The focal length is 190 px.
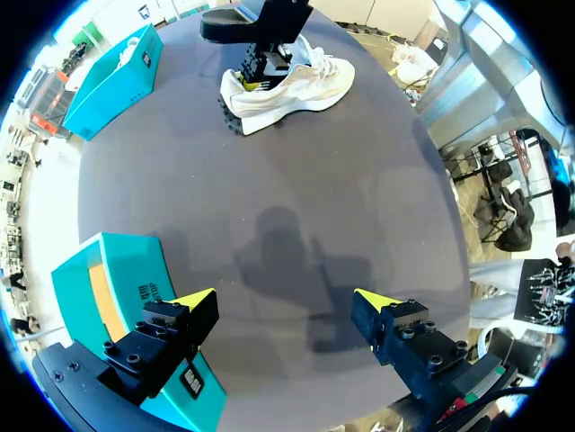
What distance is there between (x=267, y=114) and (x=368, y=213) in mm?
249

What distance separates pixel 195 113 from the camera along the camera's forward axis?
32.6cm

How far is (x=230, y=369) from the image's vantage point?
0.888 feet

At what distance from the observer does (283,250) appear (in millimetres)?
300

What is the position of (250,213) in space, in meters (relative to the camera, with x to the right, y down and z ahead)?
(-0.058, -0.011, 0.305)

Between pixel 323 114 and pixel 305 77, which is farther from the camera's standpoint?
pixel 323 114

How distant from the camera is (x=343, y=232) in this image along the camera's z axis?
1.003ft

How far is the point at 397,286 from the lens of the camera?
11.73 inches

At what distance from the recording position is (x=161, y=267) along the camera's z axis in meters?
0.273

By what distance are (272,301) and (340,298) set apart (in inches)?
4.52

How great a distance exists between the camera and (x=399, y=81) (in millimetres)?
850

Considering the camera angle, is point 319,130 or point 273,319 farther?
point 319,130

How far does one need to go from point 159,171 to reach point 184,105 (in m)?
0.164

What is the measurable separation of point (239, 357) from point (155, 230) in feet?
0.925

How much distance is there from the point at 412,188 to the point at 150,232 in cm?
52.3

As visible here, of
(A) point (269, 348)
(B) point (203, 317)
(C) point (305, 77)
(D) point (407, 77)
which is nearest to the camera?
(B) point (203, 317)

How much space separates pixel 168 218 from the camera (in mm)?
300

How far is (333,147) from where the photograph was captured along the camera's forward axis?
1.060 feet

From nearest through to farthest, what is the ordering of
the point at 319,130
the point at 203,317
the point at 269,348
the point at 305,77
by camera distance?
the point at 203,317 < the point at 305,77 < the point at 269,348 < the point at 319,130

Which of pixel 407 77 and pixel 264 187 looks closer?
pixel 264 187

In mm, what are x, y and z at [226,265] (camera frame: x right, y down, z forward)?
(-97, 73, 295)

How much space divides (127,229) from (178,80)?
1.291ft

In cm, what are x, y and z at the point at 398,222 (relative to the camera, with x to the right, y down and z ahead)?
(21.0, 0.4, 31.1)
